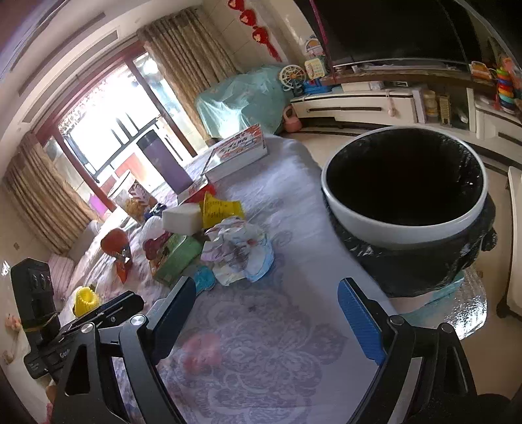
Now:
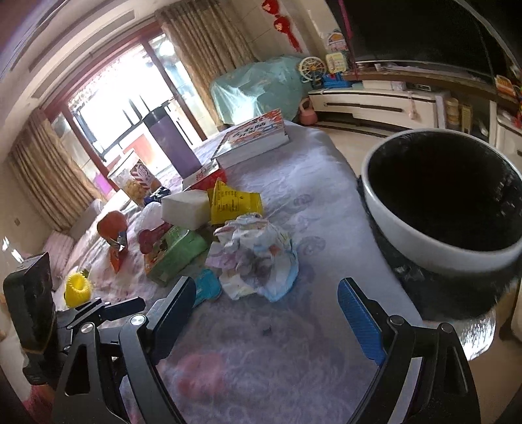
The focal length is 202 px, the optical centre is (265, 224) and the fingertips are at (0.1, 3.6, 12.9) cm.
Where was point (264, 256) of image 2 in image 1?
[241, 245]
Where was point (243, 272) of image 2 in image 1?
[228, 259]
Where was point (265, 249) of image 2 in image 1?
[242, 240]
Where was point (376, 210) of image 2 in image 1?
[333, 206]
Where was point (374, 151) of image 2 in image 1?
[334, 155]
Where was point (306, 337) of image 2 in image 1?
[281, 307]
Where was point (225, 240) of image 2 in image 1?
[214, 238]
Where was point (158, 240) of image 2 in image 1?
[161, 247]
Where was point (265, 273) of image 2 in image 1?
[244, 258]
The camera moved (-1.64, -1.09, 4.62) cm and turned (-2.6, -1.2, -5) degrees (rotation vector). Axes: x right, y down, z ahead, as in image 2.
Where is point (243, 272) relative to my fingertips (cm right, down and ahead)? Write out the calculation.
In image 1: (228, 259)
Lens distortion: small
Without the rotation = (228, 259) rotated by (2.6, 1.2, 5) degrees = (230, 246)
Parallax in y = 246 - 272 = -26 px
Pixels from centre = 246 - 224 = 22 px
Depth = (focal length × move down - pixels from centre × move ahead) / parallax = (202 × (-1.09) - 22 × 4.62) / (-26) = (-220.18 - 101.64) / (-26) = -321.82 / (-26) = 12.4 cm
Right of the camera = (x - centre x) × depth / focal length = (243 - 265) × 12.4 / 202 = -1.4 cm
Down from the camera = (y - centre y) × depth / focal length = (272 - 224) × 12.4 / 202 = 2.9 cm
Offset = (right, down, depth) - fingertips = (-1.4, 2.9, 12.4) - (0.1, 3.6, 12.9) = (-1.5, -0.7, -0.5) cm
Would the fingertips close on that exact spot? yes
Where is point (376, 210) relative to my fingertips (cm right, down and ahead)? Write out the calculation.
In image 1: (333, 206)
Lens distortion: too large to triangulate
Estimated depth ≈ 14.0 cm
Right of the camera ≈ 8.7 cm
Down from the camera ≈ -1.1 cm
Offset = (right, down, depth) - fingertips = (8.7, -1.1, 14.0) - (0.1, 3.6, 12.9) = (8.6, -4.7, 1.1) cm
Would the fingertips close on that exact spot? no
